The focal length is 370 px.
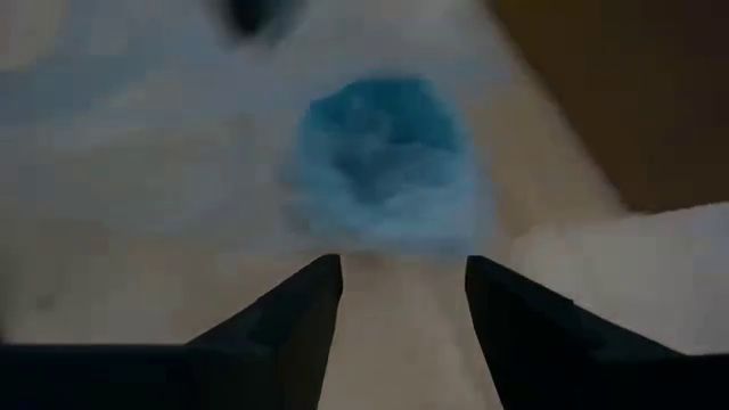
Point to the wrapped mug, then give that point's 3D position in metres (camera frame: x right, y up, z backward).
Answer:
(382, 160), at (0.014, 0.039, -0.307)

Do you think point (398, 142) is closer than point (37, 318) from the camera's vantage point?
No

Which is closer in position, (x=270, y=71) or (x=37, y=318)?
(x=37, y=318)

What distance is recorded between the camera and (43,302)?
0.227m

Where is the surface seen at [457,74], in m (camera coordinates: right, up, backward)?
(0.088, 0.126, -0.351)

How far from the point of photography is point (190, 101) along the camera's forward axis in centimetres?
28.0

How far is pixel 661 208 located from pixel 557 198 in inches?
3.09

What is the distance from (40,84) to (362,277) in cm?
26.6

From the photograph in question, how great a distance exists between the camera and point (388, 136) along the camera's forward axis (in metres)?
0.311

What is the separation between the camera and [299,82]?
307mm

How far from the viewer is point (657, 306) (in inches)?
13.67

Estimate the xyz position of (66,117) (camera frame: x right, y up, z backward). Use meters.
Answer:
(-0.208, 0.062, -0.255)

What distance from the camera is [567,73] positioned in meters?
0.302

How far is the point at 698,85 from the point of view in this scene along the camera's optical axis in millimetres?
237

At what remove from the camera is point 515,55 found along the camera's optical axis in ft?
1.148

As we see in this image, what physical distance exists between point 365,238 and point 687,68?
244mm

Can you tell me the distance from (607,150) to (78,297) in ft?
1.353
